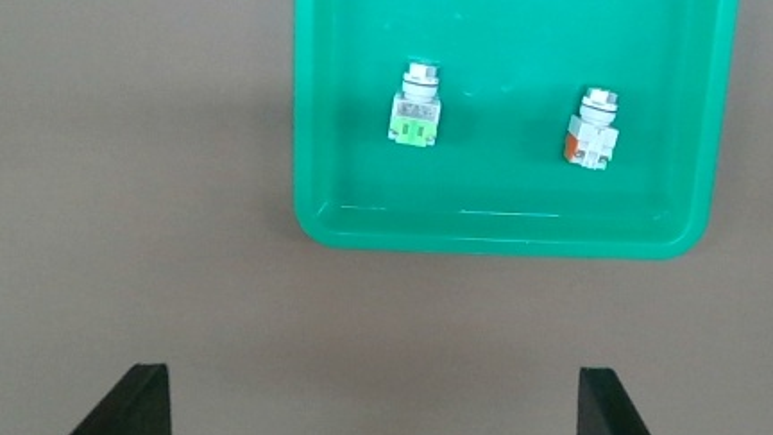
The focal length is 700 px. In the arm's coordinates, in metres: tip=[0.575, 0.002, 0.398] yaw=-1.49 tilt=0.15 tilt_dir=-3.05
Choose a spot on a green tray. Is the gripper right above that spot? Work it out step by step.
Green tray: pixel (516, 203)
Where the gripper would land: (405, 85)
Offset right in the picture ~ 0.089 m
Offset up in the picture ~ -0.106 m
Picture right, in the arm's axes = (cos(yaw), sin(yaw)) = (cos(-1.49), sin(-1.49)) = (0.081, -0.997)
Picture up, in the arm's axes = (-sin(yaw), cos(yaw)) = (0.997, 0.081)
Move = offset right * picture right + offset up * picture up = 0.089 * (0.081, -0.997) + (-0.106) * (0.997, 0.081) = (-0.098, -0.097) m
New position = tip + move = (0.575, 0.002) + (-0.098, -0.097) = (0.477, -0.095) m
Length of the move = sqrt((-0.098)**2 + (-0.097)**2) = 0.138 m
Lined up (within 0.02 m)? 0.138 >= 0.02, so no
